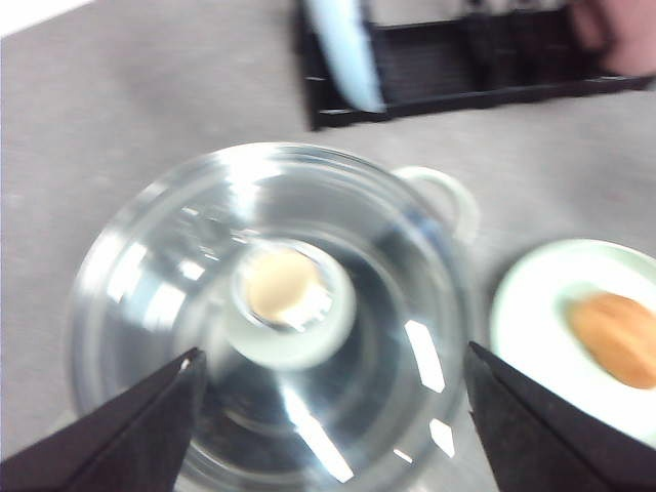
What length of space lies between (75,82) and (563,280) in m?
0.547

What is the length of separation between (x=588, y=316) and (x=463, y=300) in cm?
17.9

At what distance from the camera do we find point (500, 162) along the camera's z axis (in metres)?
0.502

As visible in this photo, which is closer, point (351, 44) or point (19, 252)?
point (351, 44)

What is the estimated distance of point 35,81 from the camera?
0.502 m

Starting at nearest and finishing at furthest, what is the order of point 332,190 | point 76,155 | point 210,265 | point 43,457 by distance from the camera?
1. point 43,457
2. point 332,190
3. point 210,265
4. point 76,155

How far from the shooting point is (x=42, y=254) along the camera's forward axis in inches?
16.95

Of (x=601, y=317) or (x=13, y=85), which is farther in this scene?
(x=13, y=85)

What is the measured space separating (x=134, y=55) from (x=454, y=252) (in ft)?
1.418

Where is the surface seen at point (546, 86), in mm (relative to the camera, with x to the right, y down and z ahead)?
(226, -175, 516)

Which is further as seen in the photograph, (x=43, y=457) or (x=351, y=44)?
(x=351, y=44)

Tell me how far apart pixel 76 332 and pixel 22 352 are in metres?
0.182

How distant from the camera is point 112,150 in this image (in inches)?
18.72

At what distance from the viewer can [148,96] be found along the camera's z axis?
50.4 centimetres

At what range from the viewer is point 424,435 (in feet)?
0.886

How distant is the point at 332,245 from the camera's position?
394 millimetres

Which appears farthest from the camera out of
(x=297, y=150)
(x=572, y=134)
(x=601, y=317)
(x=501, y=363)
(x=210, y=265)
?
(x=572, y=134)

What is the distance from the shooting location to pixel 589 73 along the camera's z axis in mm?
523

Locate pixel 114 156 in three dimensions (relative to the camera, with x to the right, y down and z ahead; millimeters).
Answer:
(-229, -90, 473)

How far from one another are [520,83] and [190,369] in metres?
0.512

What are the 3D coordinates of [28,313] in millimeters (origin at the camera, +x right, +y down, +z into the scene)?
(-275, 60, 411)

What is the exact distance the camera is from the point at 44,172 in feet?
1.513

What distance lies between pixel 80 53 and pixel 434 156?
1.337 feet
